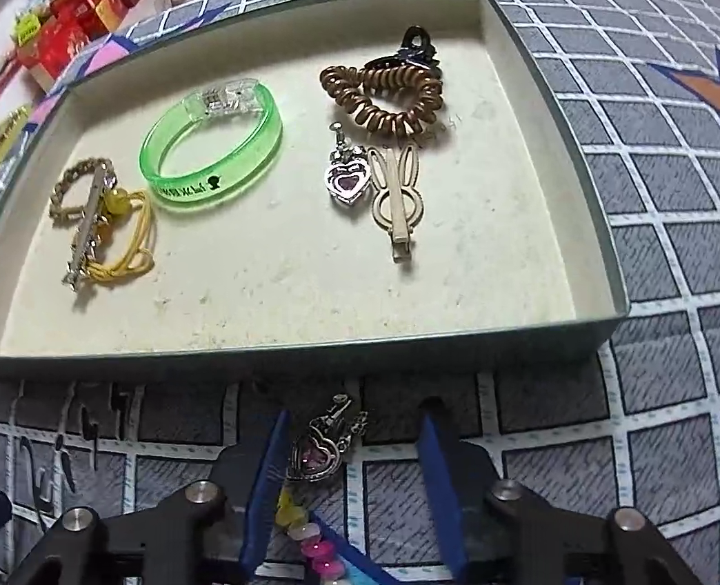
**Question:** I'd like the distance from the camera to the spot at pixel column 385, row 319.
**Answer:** 14.3 cm

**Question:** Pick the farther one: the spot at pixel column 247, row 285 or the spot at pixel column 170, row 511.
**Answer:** The spot at pixel column 247, row 285

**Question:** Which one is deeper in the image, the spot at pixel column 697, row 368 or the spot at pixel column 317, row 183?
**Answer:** The spot at pixel column 317, row 183

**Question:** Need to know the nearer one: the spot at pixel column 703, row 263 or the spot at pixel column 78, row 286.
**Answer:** The spot at pixel column 703, row 263

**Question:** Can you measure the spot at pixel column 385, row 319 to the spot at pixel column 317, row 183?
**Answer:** 6.8 cm

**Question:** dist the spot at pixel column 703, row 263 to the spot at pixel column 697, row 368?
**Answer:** 4.7 cm

